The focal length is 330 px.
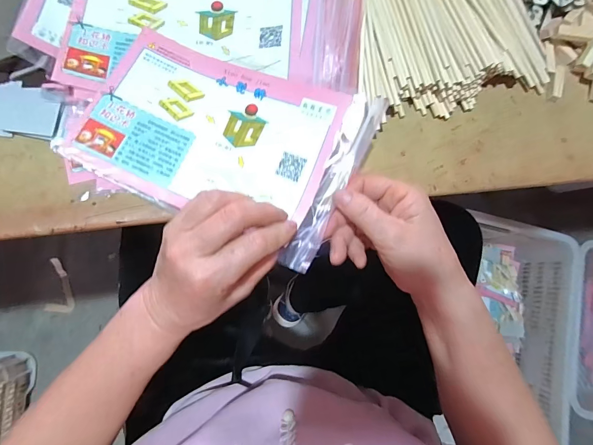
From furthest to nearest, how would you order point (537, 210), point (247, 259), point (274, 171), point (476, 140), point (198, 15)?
point (537, 210)
point (476, 140)
point (198, 15)
point (274, 171)
point (247, 259)

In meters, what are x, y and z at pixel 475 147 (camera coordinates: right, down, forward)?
(0.192, -0.081, 0.359)

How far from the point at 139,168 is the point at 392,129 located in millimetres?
251

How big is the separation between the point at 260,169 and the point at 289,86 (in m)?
0.080

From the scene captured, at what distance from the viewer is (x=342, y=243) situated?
0.940 ft

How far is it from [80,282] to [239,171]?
3.148 ft

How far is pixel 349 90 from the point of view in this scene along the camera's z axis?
32.0 centimetres

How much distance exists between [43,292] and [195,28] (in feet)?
3.197

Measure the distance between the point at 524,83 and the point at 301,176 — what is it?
29.0 cm

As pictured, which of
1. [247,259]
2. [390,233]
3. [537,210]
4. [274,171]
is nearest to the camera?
[247,259]

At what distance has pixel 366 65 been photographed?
32.9 cm

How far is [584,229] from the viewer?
122.8cm

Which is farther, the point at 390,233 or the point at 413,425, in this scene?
the point at 413,425

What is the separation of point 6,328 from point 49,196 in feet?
3.019

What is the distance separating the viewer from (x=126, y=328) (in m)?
0.270

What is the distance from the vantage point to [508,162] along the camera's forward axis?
0.356m

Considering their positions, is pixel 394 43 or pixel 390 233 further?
pixel 394 43

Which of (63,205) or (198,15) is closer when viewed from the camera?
(63,205)

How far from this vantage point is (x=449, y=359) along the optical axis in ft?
0.971

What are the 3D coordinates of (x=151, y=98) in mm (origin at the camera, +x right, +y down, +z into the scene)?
(-132, -113, 305)

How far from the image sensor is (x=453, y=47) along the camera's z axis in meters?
0.341

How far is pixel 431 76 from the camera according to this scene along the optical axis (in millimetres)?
339

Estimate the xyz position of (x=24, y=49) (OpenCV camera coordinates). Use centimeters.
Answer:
(-22.1, -14.0, 27.1)
